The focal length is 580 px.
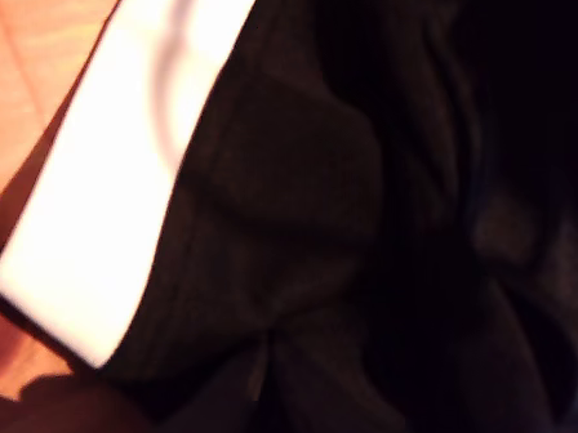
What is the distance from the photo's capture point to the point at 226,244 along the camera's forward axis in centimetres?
13.1

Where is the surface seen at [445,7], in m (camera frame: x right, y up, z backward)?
(0.039, 0.053, -0.151)

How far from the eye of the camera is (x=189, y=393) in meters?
0.126

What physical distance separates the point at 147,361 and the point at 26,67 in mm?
67

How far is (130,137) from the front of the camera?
0.123 metres

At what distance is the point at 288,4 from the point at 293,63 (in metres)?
0.014

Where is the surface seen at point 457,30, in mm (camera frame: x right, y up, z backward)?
(43, 47, -153)

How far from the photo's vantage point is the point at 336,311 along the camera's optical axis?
144mm

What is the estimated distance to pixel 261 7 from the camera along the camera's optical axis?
138 mm

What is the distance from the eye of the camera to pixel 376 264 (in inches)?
5.83

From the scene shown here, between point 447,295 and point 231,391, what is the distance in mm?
71

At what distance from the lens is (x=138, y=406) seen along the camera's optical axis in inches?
4.99

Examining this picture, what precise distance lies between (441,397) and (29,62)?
4.92 inches

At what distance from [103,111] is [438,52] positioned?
0.084m

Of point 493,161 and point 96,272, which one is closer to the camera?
point 96,272

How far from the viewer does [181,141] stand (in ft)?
0.420

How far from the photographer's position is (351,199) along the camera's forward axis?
145 mm

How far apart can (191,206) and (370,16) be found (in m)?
0.064

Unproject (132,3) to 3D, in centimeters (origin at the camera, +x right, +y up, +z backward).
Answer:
(-3.4, 4.6, -12.6)
